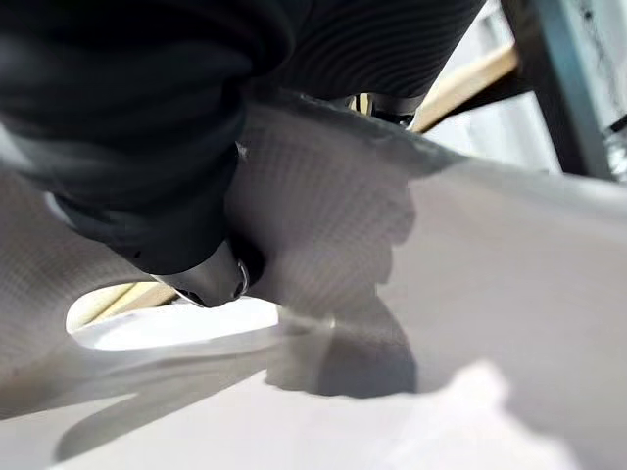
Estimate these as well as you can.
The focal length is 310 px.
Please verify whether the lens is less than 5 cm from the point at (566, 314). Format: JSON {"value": false}
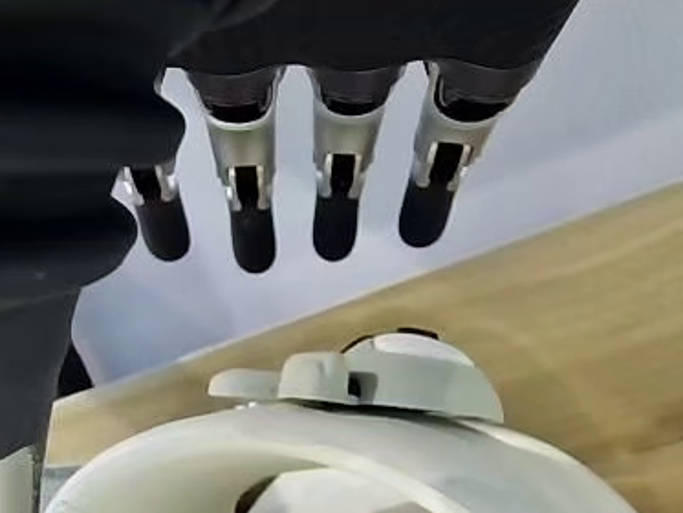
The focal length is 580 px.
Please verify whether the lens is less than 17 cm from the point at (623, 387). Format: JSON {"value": false}
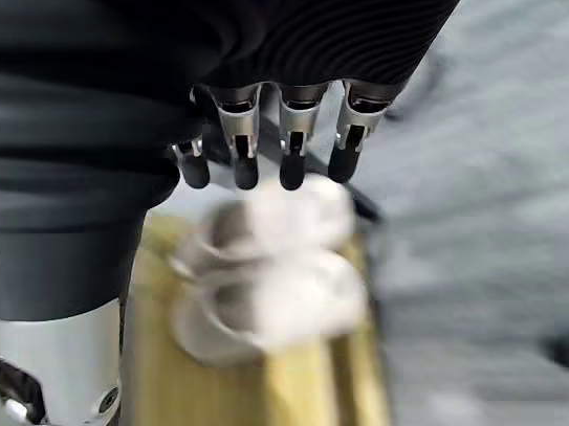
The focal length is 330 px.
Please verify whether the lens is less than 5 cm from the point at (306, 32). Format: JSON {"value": false}
